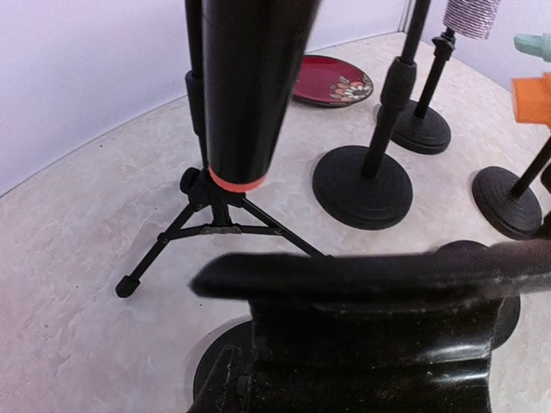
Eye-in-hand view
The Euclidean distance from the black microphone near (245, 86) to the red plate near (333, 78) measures 408 millimetres.
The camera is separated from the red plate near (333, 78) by 452 millimetres.
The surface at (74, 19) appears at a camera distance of 254 millimetres.
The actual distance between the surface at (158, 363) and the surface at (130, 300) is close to 61 millimetres.
